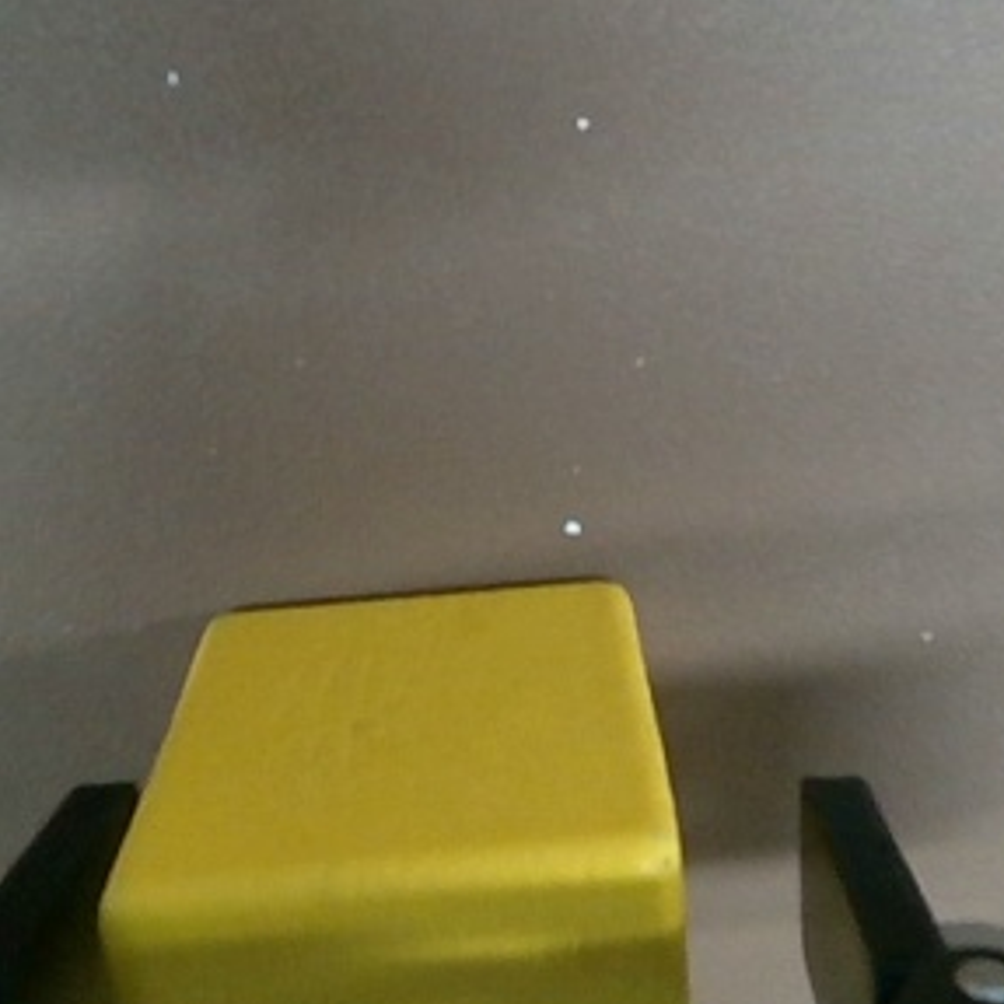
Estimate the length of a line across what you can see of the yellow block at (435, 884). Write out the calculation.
Actual span ≈ 5.1 cm
Endpoints: (105, 900), (681, 873)
Span in pixels = √((681 − 105)² + (900 − 873)²) = 577 px
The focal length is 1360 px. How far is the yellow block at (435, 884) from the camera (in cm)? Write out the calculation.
Depth = focal length × actual span / span in pixels = 1360 × 5.1 / 577 = 12.0 cm
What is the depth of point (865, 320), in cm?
15.4
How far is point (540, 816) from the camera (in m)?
0.125
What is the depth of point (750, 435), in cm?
15.7
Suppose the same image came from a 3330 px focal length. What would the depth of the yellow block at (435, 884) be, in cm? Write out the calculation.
Depth = focal length × actual span / span in pixels = 3330 × 5.1 / 577 = 29.4 cm
